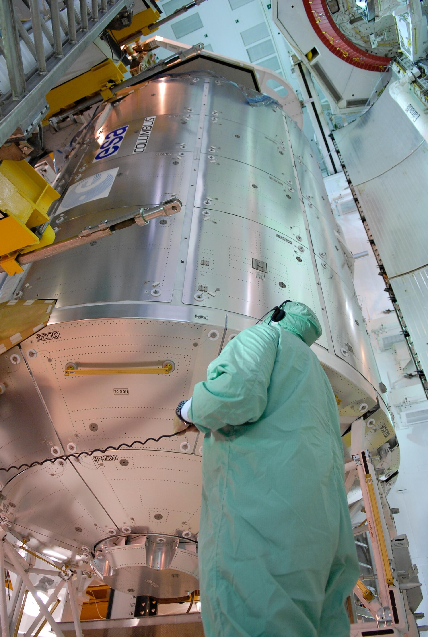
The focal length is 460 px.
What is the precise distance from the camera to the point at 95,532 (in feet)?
11.8

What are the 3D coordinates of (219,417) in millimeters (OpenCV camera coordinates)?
(23, 432, 2002)

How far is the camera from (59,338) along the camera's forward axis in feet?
10.5

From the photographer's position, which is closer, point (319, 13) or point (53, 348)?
point (53, 348)

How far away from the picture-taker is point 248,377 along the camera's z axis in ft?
6.70

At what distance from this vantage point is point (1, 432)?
3410 millimetres

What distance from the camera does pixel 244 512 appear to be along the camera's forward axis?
6.17 feet

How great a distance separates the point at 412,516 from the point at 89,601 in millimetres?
4869

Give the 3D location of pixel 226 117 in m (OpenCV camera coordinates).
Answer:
(0.14, -2.21, 5.03)

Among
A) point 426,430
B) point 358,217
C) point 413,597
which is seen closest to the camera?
point 413,597

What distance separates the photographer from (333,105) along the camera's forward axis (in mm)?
9203

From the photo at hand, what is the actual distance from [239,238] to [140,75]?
3.50 metres

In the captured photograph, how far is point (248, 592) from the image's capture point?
5.66 feet

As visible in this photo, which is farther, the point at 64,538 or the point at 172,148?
the point at 172,148

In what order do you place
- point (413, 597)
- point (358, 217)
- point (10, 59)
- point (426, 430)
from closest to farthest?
point (10, 59) < point (413, 597) < point (426, 430) < point (358, 217)

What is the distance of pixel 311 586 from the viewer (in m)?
1.77

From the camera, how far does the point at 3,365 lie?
330 centimetres

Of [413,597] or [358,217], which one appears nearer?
[413,597]

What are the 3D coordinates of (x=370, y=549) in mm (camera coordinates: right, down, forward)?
(2088, 3091, 6117)

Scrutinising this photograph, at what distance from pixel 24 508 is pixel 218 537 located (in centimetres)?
239

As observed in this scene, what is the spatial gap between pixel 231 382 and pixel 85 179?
10.9 ft

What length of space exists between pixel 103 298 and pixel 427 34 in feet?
23.3

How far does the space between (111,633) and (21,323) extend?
2.98m
